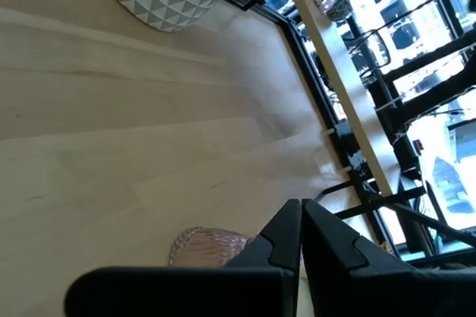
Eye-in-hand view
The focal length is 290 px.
How far apart are the fingertips and the white triangle-patterned pot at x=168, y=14, in cm?
=> 28.5 centimetres
